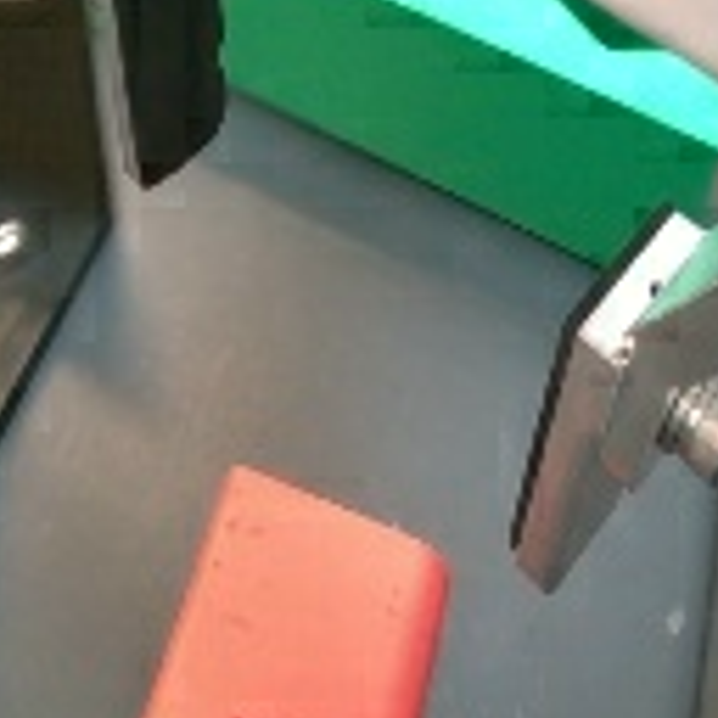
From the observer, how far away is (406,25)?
0.293 m

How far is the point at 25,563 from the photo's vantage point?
0.236m

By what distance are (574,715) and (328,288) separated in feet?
0.423

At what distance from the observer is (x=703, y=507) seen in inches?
10.64

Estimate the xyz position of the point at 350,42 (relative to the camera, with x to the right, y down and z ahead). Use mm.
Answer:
(-3, -80, 305)

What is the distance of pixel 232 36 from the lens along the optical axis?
32.3 centimetres

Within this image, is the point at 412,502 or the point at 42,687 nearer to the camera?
the point at 42,687

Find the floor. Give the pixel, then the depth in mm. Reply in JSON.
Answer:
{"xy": [378, 333], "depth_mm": 289}

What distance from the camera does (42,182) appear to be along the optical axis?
291 millimetres

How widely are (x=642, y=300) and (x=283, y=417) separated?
6.56 inches

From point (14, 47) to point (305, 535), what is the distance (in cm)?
14.3

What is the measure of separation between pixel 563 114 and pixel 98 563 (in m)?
0.177

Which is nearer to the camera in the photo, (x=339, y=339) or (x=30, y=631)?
(x=30, y=631)

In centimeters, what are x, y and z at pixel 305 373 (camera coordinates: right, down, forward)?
(-1.7, 0.4, 27.8)

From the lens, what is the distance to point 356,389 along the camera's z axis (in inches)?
10.90

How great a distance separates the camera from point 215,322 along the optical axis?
0.930 ft

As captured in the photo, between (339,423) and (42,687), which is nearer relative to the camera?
(42,687)

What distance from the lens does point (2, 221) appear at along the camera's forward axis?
11.21 inches

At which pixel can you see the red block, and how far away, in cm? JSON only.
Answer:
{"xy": [305, 631], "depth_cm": 21.0}
